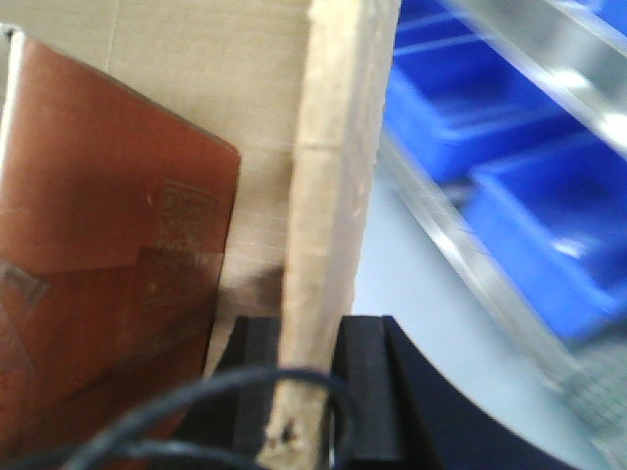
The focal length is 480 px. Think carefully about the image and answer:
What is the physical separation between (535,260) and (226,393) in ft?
3.15

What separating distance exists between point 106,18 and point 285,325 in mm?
270

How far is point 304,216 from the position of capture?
0.252 ft

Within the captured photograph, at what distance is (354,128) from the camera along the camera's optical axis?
0.09m

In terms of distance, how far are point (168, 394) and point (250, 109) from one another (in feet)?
0.51

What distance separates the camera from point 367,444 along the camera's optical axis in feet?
0.25

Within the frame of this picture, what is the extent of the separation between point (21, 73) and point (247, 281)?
17.0 centimetres

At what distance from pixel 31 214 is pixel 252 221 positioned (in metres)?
0.15

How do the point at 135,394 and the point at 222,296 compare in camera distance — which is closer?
the point at 135,394

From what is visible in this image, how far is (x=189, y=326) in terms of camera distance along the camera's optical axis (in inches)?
8.85

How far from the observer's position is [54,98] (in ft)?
0.39

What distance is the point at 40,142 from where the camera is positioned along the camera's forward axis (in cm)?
11.6

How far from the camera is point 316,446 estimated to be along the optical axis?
7.9 cm

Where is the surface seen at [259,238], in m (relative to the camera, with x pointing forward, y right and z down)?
(0.266, -0.030, 0.010)

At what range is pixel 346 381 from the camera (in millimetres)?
87

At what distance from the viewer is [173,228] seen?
18.6 cm

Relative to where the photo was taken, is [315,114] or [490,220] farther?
[490,220]

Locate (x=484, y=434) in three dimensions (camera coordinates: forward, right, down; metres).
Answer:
(0.069, 0.024, 0.030)

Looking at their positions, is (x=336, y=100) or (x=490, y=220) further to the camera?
(x=490, y=220)

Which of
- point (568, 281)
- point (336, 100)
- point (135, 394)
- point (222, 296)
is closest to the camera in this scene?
point (336, 100)

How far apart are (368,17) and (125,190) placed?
0.336 feet

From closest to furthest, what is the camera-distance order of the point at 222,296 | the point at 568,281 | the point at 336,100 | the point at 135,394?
the point at 336,100 < the point at 135,394 < the point at 222,296 < the point at 568,281

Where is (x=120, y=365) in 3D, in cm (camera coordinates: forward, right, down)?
(16.9, -6.7, 5.1)
